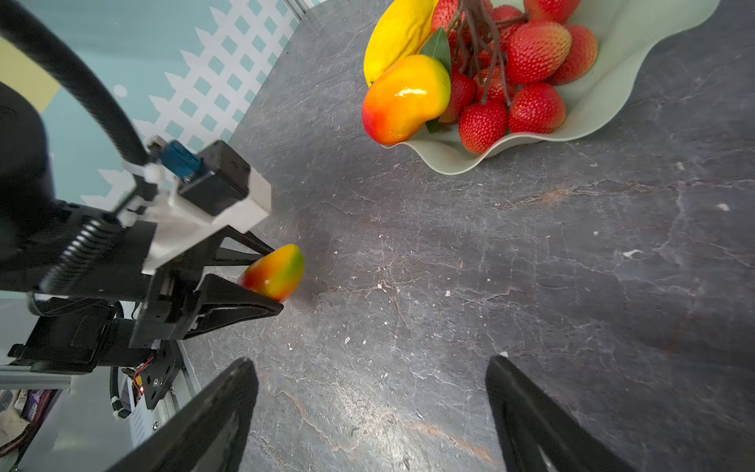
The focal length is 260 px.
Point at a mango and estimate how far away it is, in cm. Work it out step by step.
Position in the image: (407, 97)
Endpoints: (364, 127), (445, 68)
Span in pixels = √((445 - 364)² + (127 - 68)²) = 100 px
Actual span ≈ 7.2 cm
Distance = focal length × actual span / span in pixels = 260 × 7.2 / 100 = 18.7 cm
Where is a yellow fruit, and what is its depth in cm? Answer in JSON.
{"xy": [402, 32], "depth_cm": 22.9}
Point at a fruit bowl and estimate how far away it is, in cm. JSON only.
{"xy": [630, 25], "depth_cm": 18.1}
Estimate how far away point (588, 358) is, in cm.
15.5
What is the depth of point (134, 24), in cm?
54.1
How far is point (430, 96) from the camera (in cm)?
18.1
